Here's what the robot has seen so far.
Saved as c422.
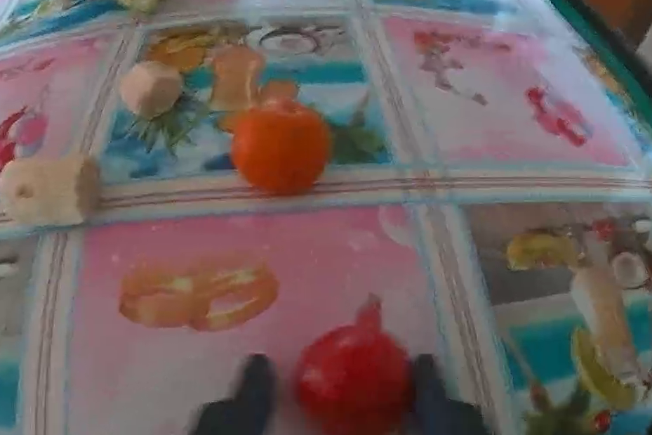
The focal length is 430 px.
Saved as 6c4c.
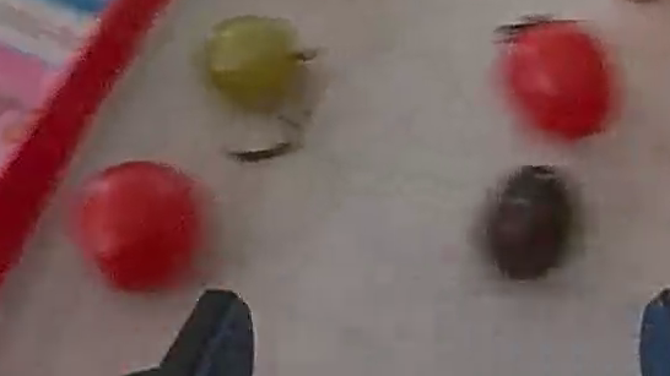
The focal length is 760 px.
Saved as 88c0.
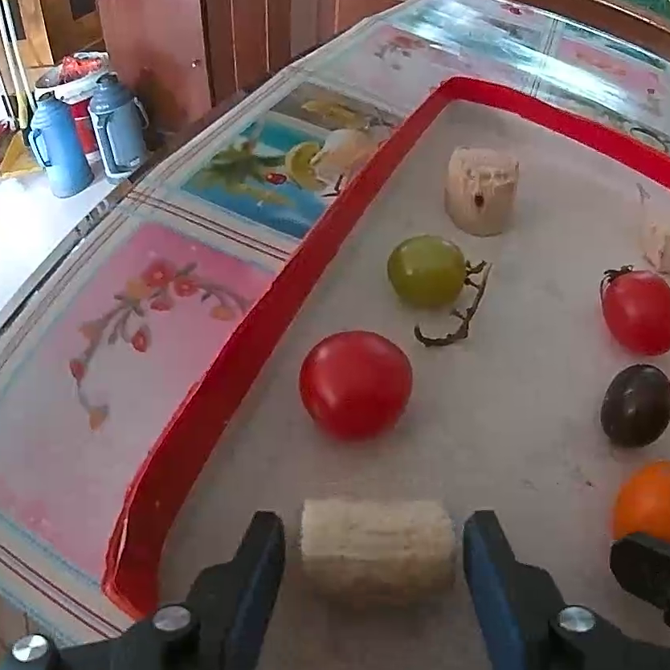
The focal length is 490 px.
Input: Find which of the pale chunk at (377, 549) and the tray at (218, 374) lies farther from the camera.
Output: the tray
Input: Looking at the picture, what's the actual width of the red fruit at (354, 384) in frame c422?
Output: 3 centimetres
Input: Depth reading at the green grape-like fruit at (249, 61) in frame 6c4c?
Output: 19 centimetres
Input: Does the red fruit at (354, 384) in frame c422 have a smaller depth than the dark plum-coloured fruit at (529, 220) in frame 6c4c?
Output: yep
